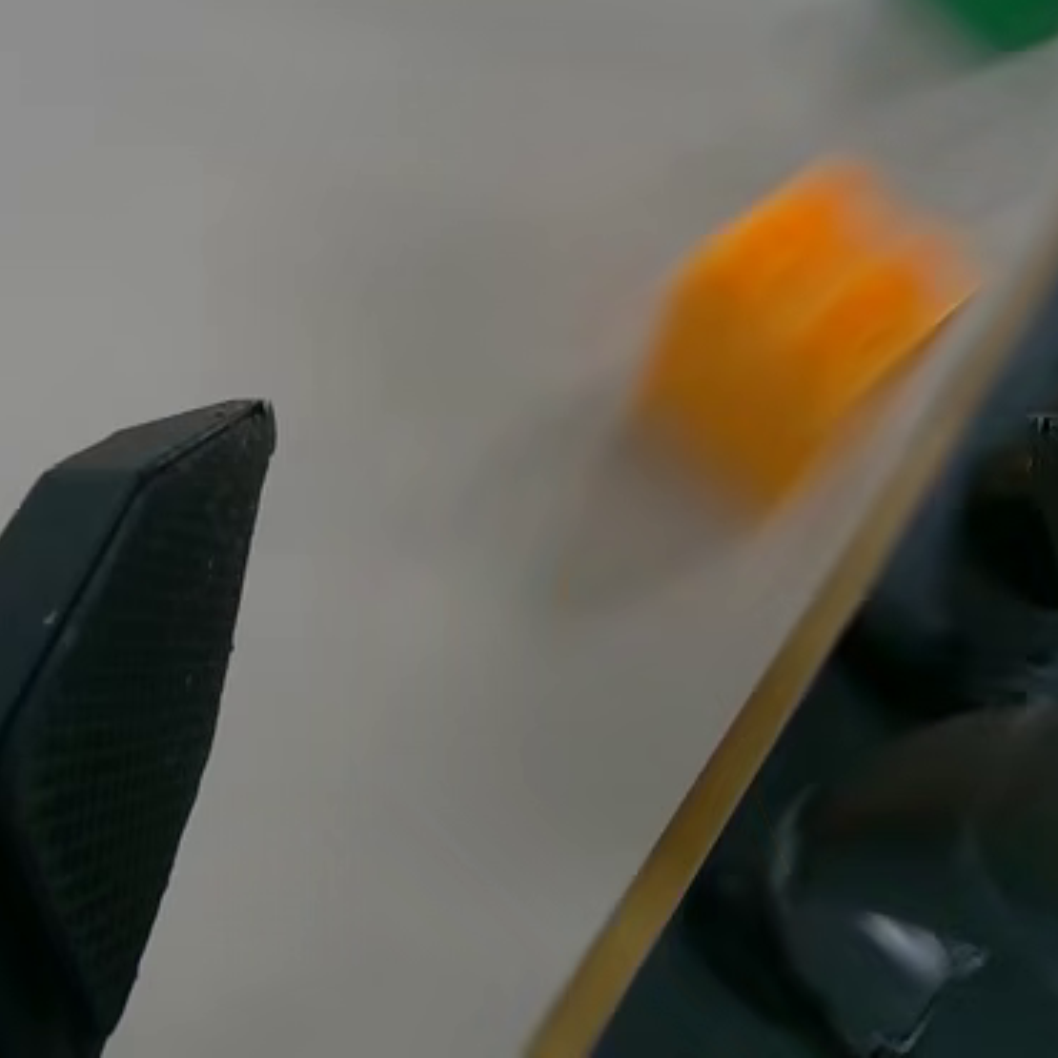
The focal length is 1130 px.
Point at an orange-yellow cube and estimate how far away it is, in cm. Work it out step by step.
Position in the image: (827, 284)
Endpoints: (701, 246), (869, 393)
Size in the image = √((869 - 701)² + (393 - 246)²) = 223 px
Real size ≈ 3.5 cm
Depth = focal length × real size / size in the image = 1130 × 3.5 / 223 = 17.7 cm
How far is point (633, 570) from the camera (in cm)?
17.1
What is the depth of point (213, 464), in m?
0.087
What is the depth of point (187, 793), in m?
0.080
